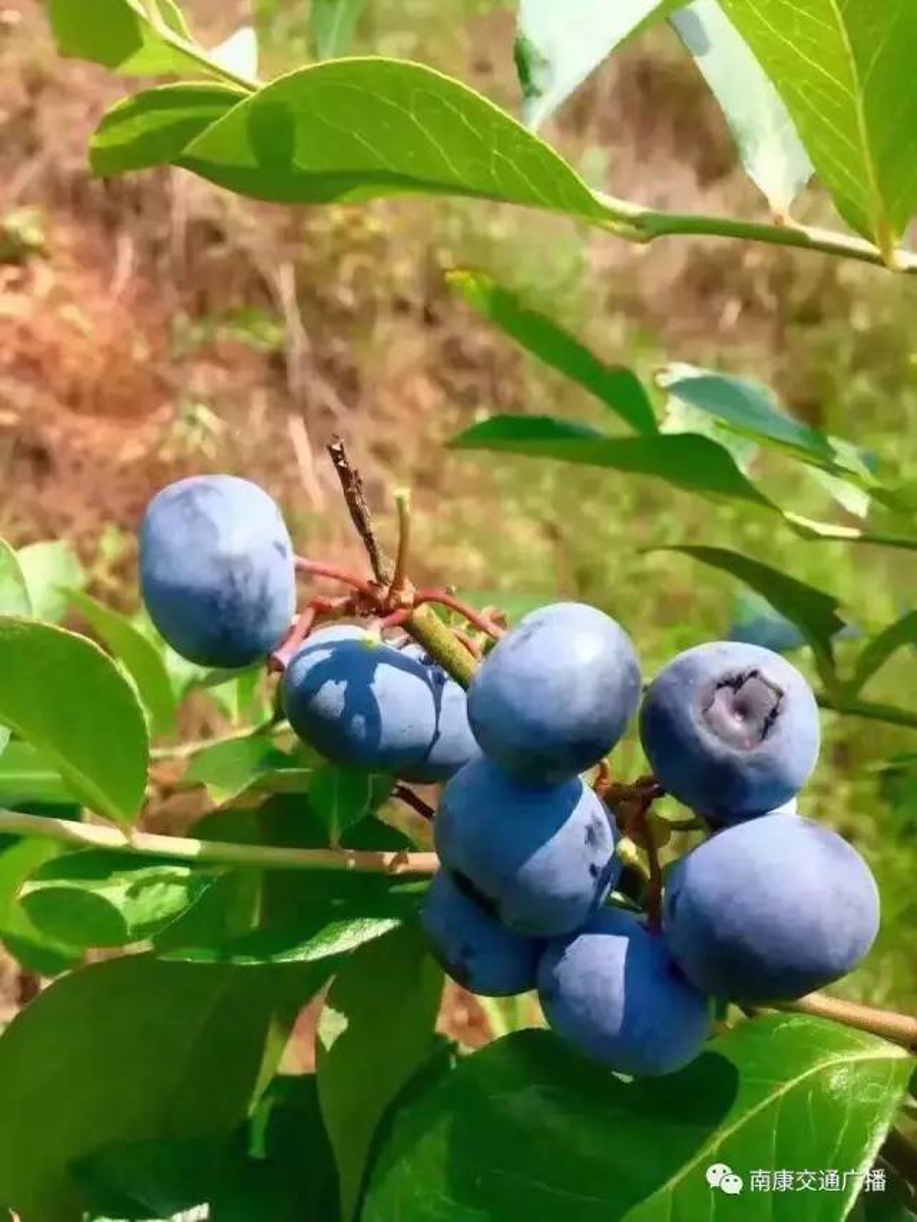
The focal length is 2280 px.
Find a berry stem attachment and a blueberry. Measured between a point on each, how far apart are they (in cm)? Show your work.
Berry stem attachment: pixel (460, 611), depth ≈ 17.6 cm
Blueberry: pixel (770, 910), depth ≈ 16.4 cm
Difference across the image ≈ 3.1 cm
Depth difference = 17.6 - 16.4 = 1.2 cm
Total distance = √(difference across the image² + depth difference²) = √(3.1² + 1.2²) = 3.3 cm
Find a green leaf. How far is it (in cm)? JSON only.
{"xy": [381, 142], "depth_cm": 18.4}
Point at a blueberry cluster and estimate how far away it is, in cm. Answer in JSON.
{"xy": [542, 797], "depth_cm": 16.9}
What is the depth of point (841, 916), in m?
0.17
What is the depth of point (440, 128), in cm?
18.2
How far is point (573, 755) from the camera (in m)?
0.16
